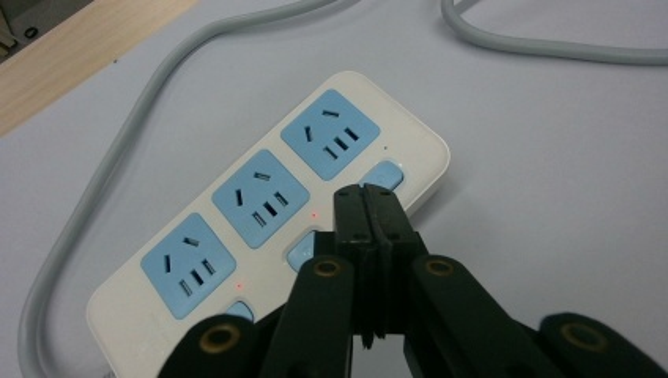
[request] Less than 110 mm between the lens and the spot at <112, 55>? Write 1 for yes and 0 for no.
[reply] 0
[request] How much distance separates the camera from the spot at <98, 158>?
[reply] Around 210 mm.
[request] depth from camera for the spot at <52, 145>
[reply] Around 219 mm.
